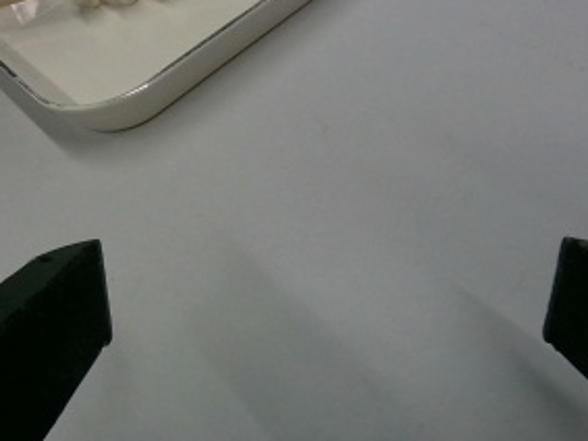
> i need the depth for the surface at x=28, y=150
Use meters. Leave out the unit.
0.169
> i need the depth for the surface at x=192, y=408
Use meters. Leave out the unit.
0.109
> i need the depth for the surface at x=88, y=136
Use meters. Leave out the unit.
0.169
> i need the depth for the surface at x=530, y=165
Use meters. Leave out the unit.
0.137
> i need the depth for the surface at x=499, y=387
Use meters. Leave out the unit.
0.104
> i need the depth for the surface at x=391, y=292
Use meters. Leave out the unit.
0.120
